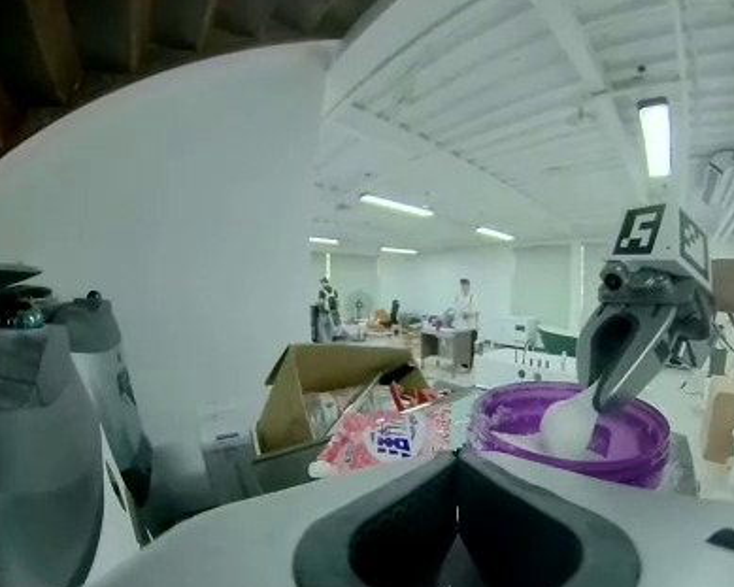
1. Compute the depth of the surface at <434, 244> in camera coordinates. A rough figure will do.
roughly 5.4 metres
2. What's the range from the camera to the surface at <685, 163>? A rough figure will do.
roughly 1.5 metres
3. What is the direct line distance between the bowl @ <650, 440> and the surface at <521, 70>? A rough figure will do.
roughly 2.2 metres
4. Depth order question: does the surface at <538, 284> come after the bowl @ <650, 440> going away from the camera?
yes
5. Is the distance from the camera to the surface at <619, 204> smaller than the distance from the camera to the scoop @ <572, 419>?
no
6. Say which is more distant from the camera: the surface at <523, 476> or the surface at <423, 272>.
the surface at <423, 272>
7. Need depth of the surface at <521, 70> from the camera. A rough figure will do.
roughly 1.4 metres
8. What distance is there between the surface at <423, 272> and the scoop @ <572, 419>? A rough figure will do.
roughly 5.4 metres
